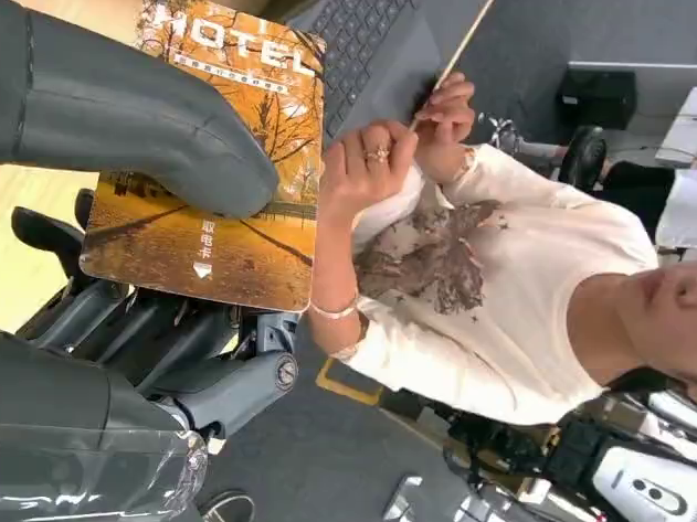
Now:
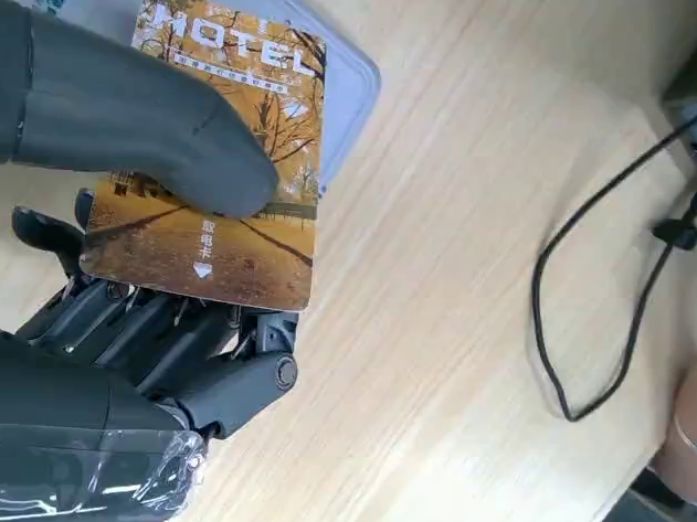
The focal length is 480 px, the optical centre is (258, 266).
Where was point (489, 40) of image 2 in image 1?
out of view
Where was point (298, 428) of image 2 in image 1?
out of view
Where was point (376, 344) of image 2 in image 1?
[27, 204]
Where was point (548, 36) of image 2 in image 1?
out of view
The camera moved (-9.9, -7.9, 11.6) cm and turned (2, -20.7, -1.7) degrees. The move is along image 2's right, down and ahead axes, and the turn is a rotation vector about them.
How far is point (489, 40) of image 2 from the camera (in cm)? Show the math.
Same point in image 1: out of view, so can't triangulate
Estimated depth ≈ 22.8 cm
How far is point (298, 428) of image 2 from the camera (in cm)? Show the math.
Same point in image 1: out of view, so can't triangulate
Estimated depth ≈ 26.7 cm
